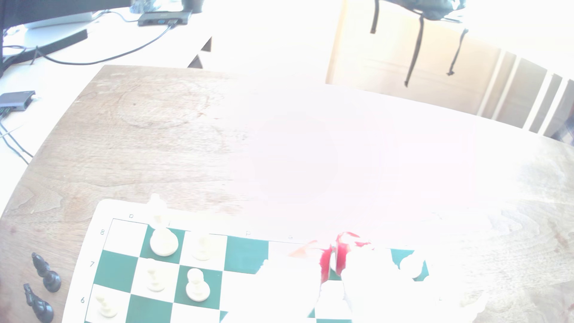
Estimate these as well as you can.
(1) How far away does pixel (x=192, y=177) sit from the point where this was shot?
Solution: 36.2 centimetres
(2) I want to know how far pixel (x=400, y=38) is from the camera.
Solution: 179.1 centimetres
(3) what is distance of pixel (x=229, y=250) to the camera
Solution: 30.4 centimetres
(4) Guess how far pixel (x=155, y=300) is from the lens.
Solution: 25.1 centimetres
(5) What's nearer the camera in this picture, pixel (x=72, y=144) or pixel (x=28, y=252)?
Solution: Pixel (x=28, y=252)
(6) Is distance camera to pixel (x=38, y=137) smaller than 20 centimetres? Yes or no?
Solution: No
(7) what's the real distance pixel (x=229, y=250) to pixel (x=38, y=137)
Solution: 31.7 centimetres
